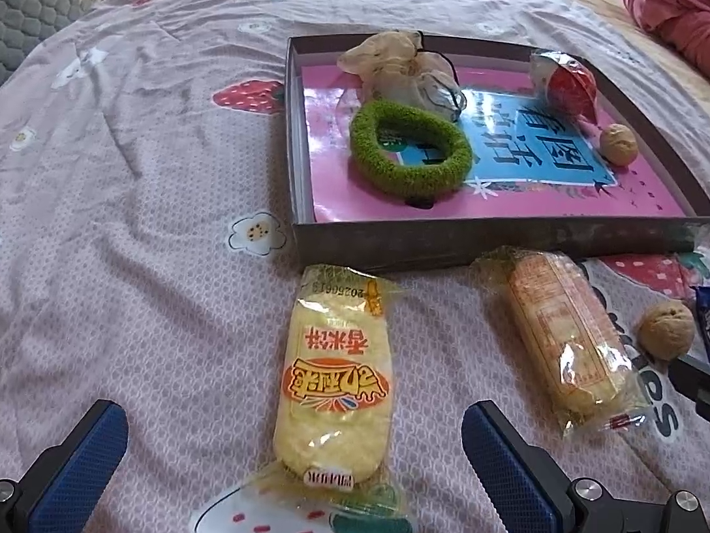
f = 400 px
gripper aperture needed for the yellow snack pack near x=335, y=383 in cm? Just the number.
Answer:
3.9
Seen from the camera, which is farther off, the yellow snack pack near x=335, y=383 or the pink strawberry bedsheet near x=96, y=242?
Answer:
pink strawberry bedsheet
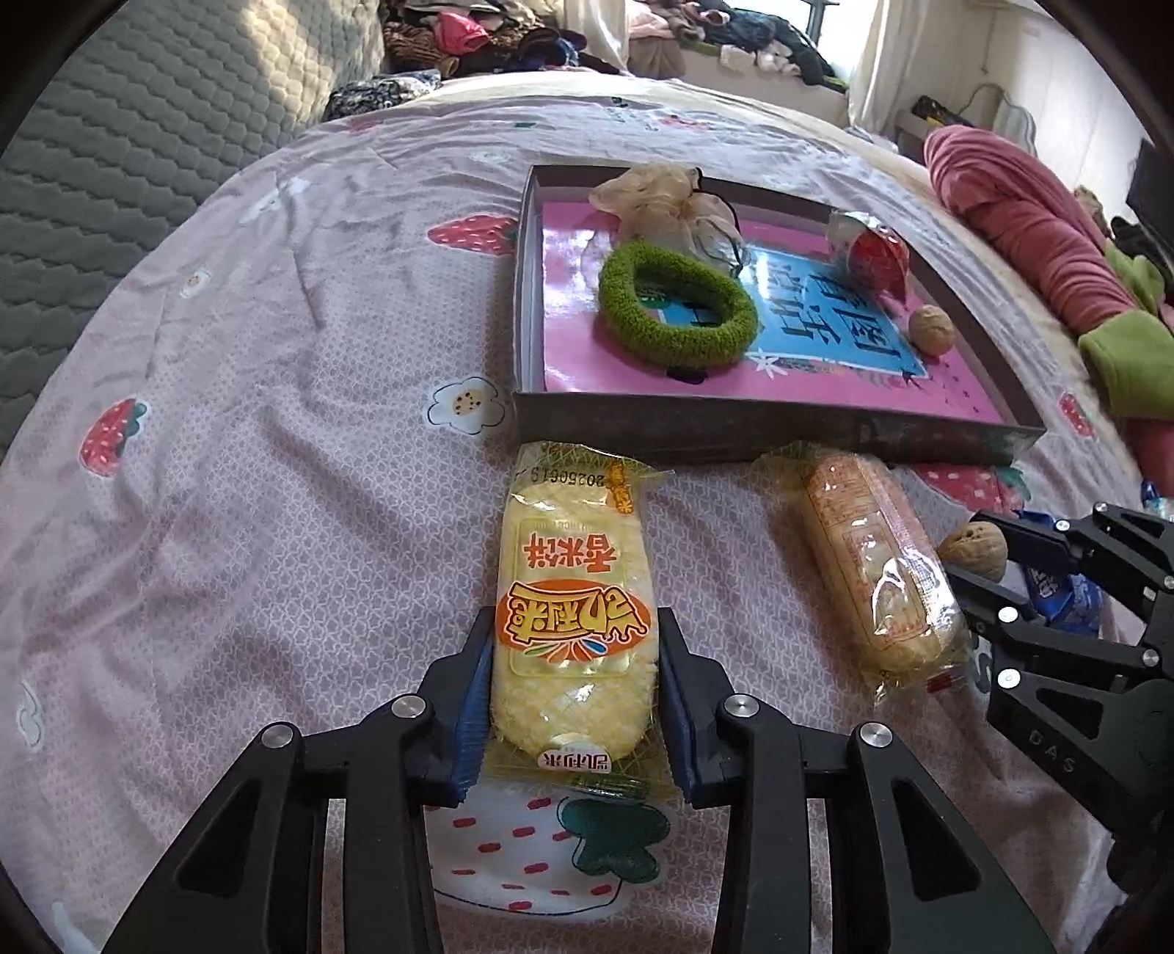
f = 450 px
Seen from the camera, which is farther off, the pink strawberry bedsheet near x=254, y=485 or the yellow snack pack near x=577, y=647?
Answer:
pink strawberry bedsheet
